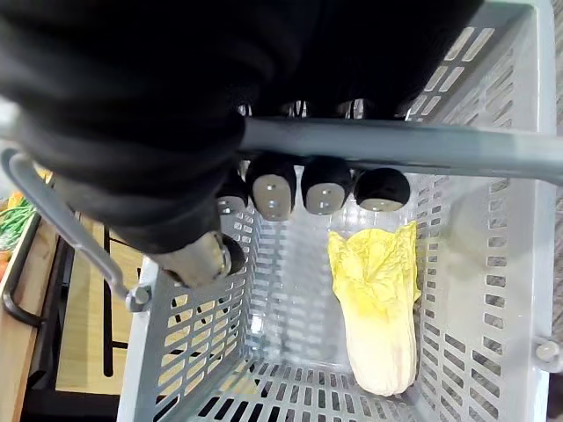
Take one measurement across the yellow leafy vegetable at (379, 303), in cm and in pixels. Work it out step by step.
Actual span ≈ 16.3 cm
Edge pixels: (370, 229), (390, 394)
Apparent span = sqrt((390 - 370)^2 + (394 - 229)^2) = 166 px
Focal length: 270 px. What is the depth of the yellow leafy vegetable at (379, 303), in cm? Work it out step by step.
Depth = focal length * actual span / apparent span = 270 * 16.3 / 166 = 26.5 cm
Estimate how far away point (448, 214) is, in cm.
24.1
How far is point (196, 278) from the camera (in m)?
0.09
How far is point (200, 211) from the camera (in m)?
0.07
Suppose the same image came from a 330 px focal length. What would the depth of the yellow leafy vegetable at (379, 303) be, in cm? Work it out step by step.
Depth = focal length * actual span / apparent span = 330 * 16.3 / 166 = 32.4 cm
